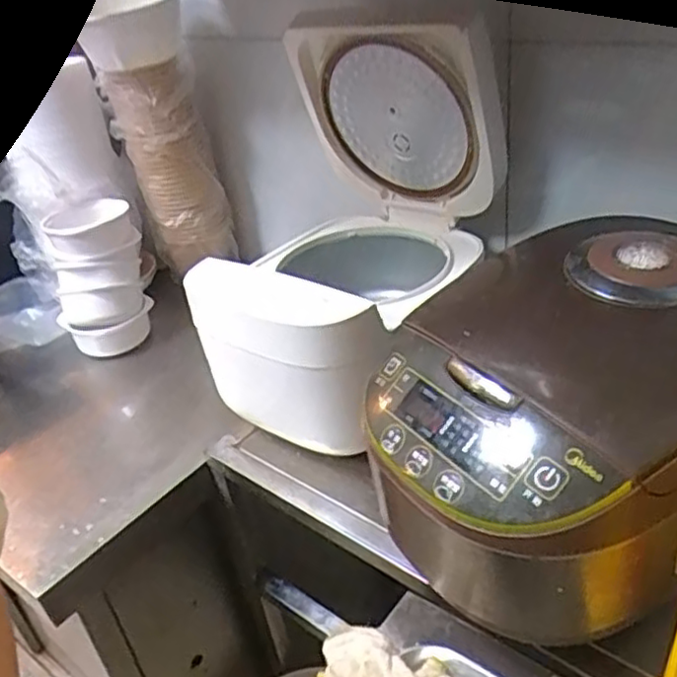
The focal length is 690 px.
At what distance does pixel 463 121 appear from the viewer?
0.767 m

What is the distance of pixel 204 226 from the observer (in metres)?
1.168

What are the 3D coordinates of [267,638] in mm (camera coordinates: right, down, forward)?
(-100, 424, 978)

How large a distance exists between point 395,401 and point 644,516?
190 mm

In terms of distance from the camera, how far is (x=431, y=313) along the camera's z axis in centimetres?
71.0

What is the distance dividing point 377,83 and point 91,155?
1.758ft

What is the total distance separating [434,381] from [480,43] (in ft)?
1.305

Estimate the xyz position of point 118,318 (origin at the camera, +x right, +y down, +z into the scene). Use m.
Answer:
(-0.330, -0.030, 1.037)

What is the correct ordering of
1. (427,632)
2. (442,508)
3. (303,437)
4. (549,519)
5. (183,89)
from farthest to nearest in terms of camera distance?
(183,89), (303,437), (427,632), (442,508), (549,519)

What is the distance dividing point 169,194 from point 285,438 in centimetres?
54.4

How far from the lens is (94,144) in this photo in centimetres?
112.0

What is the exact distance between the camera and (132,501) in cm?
76.0

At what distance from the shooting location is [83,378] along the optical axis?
3.515 feet

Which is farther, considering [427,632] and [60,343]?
[60,343]

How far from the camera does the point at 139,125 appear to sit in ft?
3.345

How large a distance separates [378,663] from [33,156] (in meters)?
0.863

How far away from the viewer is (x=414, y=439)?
1.606 feet

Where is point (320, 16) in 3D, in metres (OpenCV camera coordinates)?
(-0.021, -0.376, 0.807)

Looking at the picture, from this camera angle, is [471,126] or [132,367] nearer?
[471,126]

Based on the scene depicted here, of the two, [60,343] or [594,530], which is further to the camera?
[60,343]

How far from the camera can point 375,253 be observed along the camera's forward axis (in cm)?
93.6

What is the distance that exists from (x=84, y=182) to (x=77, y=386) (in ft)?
1.049

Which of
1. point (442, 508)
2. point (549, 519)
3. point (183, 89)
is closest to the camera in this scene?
point (549, 519)
